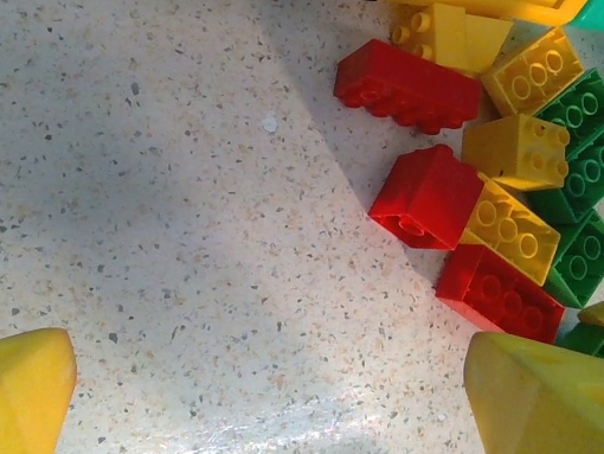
Advancing 92 mm: do the gripper fingertips stop short of the yellow brick at pixel column 518, row 148? Yes or no? Yes.
Which direction, right or left, takes the gripper farther from the small red studded plastic brick at pixel column 429, row 196? left
Does steering the gripper right carry it away from the yellow brick at pixel column 518, row 148? Yes or no? No.
